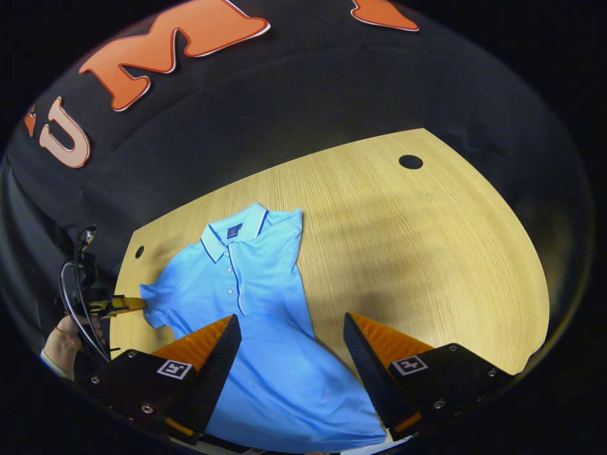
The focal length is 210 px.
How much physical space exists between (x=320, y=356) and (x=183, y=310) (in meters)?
0.292

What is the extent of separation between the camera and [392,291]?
0.247 meters

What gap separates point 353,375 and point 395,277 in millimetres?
162

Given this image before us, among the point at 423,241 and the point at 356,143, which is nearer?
the point at 423,241

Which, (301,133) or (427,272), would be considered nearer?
(427,272)

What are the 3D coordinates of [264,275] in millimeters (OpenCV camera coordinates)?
(-62, 89, 315)

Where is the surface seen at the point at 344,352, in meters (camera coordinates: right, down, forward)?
(0.058, 0.181, 0.212)

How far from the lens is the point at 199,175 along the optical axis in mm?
490

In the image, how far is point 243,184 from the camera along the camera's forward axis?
0.529 metres

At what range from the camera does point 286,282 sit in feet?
0.980

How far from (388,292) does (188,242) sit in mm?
463

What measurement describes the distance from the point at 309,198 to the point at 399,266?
23.2 cm

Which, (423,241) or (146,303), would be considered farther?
(146,303)

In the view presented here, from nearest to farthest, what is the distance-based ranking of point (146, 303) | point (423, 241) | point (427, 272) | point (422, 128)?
point (427, 272)
point (423, 241)
point (146, 303)
point (422, 128)

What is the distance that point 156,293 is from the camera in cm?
37.6

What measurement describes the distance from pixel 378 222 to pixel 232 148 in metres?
0.378

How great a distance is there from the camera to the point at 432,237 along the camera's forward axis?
27.2cm

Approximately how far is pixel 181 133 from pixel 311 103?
0.292m

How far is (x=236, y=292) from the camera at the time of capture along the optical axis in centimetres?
31.9

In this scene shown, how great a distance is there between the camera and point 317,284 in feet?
0.949

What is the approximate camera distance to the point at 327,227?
350 millimetres

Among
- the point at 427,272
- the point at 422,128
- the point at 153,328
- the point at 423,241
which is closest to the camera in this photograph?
the point at 427,272

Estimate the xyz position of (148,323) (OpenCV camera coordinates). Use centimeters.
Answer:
(-37.4, 26.8, 33.2)
